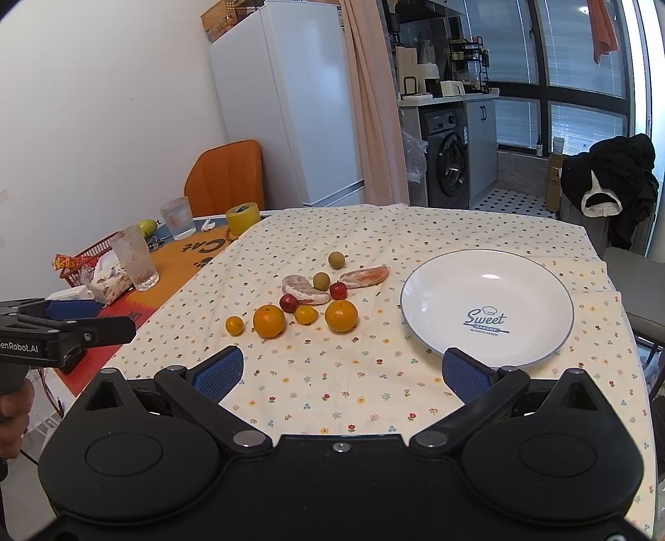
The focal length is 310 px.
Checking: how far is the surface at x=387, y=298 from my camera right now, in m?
0.404m
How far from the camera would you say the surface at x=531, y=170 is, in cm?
222.8cm
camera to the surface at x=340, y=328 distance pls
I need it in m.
0.359m
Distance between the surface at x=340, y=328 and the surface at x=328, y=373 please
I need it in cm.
6.0cm
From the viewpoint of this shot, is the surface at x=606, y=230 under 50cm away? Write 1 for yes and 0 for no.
0
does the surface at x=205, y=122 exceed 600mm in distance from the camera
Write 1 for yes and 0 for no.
1
